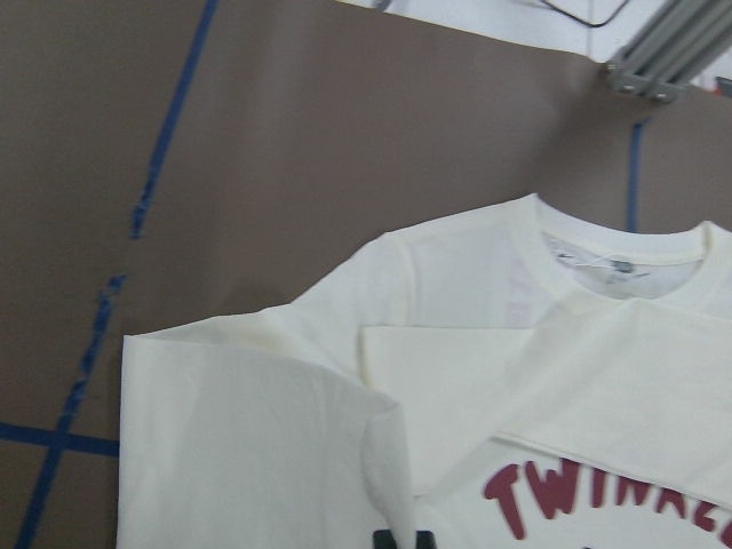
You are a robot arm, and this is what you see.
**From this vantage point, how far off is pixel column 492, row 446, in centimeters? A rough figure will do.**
Roughly 38 centimeters.

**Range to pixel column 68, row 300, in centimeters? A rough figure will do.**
Roughly 37 centimeters.

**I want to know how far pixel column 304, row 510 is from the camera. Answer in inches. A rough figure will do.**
Roughly 12 inches.

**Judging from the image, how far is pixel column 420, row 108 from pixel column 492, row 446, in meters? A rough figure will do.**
Roughly 0.28 meters.

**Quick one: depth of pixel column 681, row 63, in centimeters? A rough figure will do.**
Roughly 45 centimeters.

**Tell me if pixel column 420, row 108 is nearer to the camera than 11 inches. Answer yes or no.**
No.

